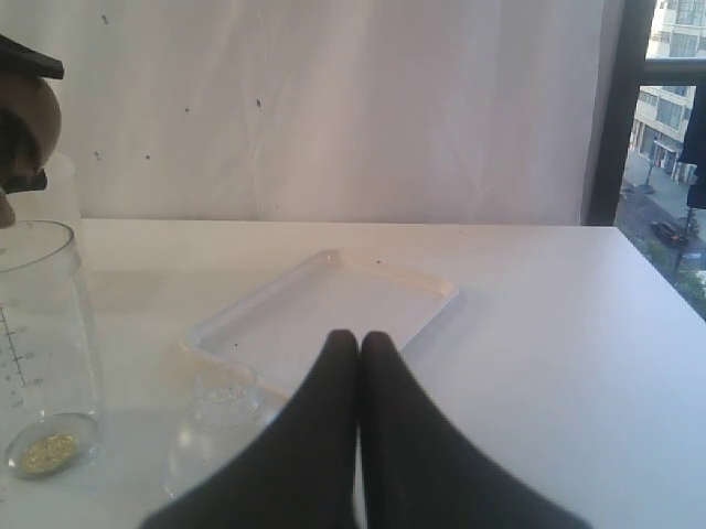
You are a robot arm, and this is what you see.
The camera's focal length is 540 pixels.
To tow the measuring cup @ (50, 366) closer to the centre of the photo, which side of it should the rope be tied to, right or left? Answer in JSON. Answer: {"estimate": "right"}
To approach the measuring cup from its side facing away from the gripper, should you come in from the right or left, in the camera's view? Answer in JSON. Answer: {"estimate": "left"}
